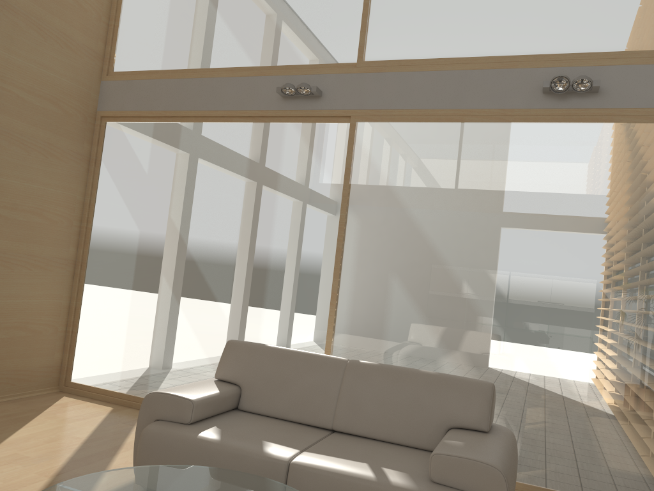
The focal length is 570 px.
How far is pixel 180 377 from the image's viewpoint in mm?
4918

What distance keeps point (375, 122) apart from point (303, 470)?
8.96 feet

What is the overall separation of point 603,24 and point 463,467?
10.4 ft

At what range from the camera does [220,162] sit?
4.98 meters

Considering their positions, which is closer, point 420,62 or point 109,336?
point 420,62

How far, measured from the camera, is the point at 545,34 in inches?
161

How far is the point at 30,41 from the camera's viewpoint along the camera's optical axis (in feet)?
15.6

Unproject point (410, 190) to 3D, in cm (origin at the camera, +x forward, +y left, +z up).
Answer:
(432, -64, 42)

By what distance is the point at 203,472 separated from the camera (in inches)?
103

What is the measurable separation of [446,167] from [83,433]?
3.33 m

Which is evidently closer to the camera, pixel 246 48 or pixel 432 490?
pixel 432 490

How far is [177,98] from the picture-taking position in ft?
17.0

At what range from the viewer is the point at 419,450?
10.5 feet

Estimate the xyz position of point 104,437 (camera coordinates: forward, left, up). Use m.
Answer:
(4.13, 1.62, -1.40)

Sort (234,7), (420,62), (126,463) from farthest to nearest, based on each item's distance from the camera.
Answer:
(234,7)
(420,62)
(126,463)

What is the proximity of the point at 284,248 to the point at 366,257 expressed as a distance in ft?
2.38

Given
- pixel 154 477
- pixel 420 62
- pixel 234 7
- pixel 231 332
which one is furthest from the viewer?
pixel 234 7

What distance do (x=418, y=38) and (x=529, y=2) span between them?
826 mm

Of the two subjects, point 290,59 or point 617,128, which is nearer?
point 617,128

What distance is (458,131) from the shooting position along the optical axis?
13.9ft

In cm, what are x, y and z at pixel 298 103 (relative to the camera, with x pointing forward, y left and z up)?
(473, 24, 119)

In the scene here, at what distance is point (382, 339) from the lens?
4288 mm

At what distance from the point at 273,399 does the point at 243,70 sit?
115 inches
